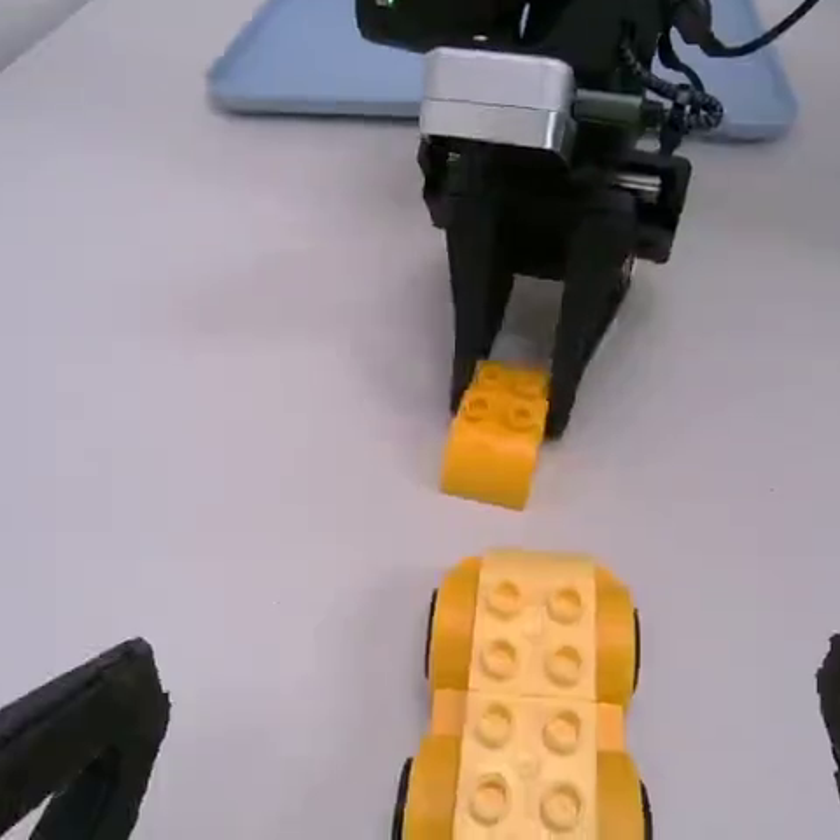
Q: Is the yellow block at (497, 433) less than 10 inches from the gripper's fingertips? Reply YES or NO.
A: YES.
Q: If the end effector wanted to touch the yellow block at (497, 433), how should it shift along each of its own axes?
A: 0.1 inches right, 1.4 inches down and 5.7 inches forward.
